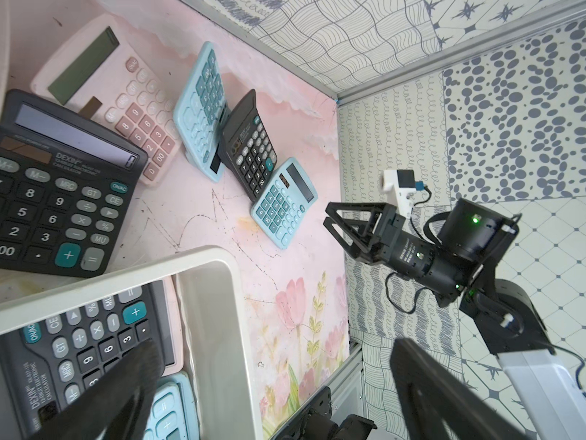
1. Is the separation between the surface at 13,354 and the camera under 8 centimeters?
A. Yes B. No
B
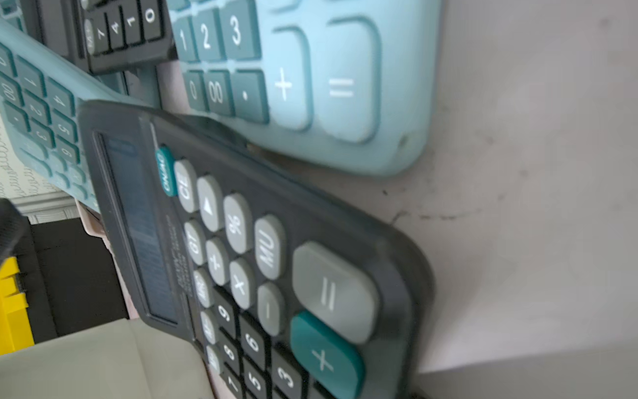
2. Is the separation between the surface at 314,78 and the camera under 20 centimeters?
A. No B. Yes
B
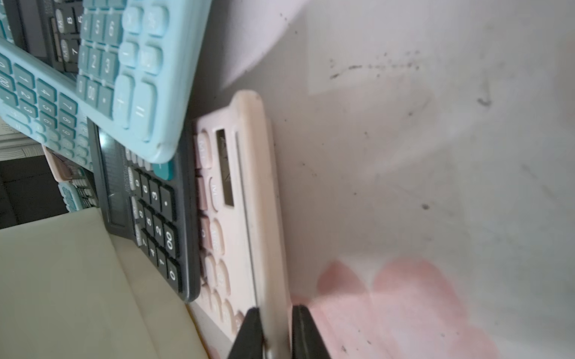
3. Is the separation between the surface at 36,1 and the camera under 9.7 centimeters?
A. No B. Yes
A
